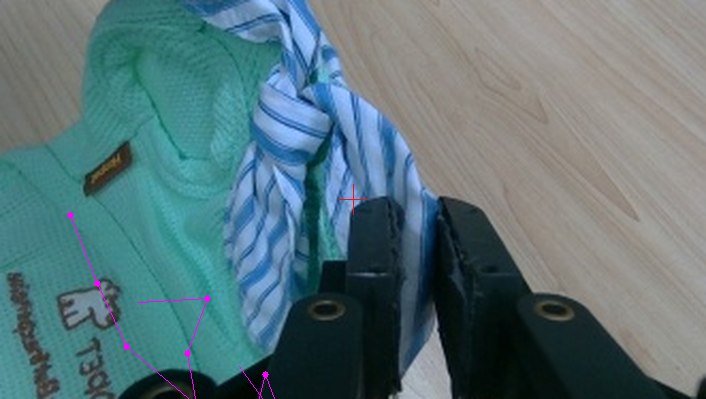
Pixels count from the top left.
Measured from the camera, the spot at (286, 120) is 10 cm away.
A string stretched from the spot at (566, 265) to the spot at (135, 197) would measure 21 cm.
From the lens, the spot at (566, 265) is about 22 cm away.
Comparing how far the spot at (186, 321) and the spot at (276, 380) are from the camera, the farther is the spot at (186, 321).
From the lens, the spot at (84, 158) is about 22 cm away.
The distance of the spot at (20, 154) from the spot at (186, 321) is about 11 cm.
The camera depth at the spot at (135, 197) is 21 cm.
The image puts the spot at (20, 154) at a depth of 22 cm.
